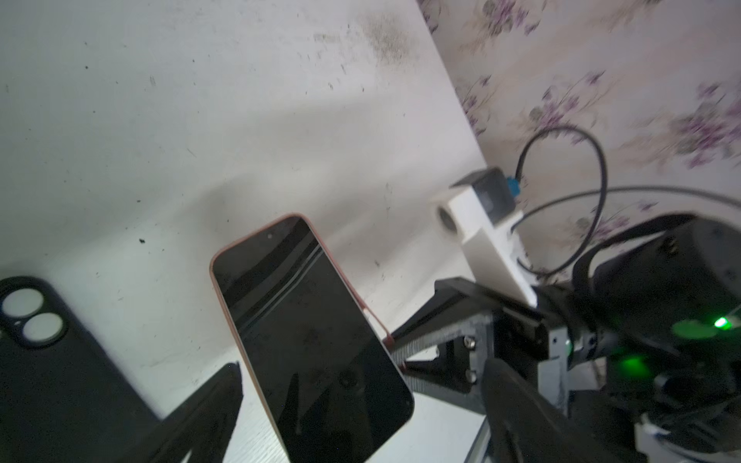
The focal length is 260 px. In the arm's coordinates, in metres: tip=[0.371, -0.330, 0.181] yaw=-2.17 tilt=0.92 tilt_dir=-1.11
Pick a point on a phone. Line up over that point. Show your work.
Phone: pixel (309, 333)
Where the gripper would land: (296, 355)
Error right in the image ≈ 0.008 m
Error up in the image ≈ 0.011 m
Image right, in the arm's axes = (cos(yaw), sin(yaw)) = (cos(-2.17), sin(-2.17)) = (-0.564, -0.826)
Image up, in the arm's axes = (-sin(yaw), cos(yaw)) = (0.826, -0.564)
Move = error right * image right + error up * image up = 0.008 * (-0.564, -0.826) + 0.011 * (0.826, -0.564) = (0.005, -0.013) m
Target = tip + move = (0.371, -0.330) + (0.005, -0.013) = (0.376, -0.343) m
Length of the move = sqrt(0.005^2 + (-0.013)^2) = 0.014 m
Lined up to begin with (within 0.02 m)? 0.014 < 0.02, so yes
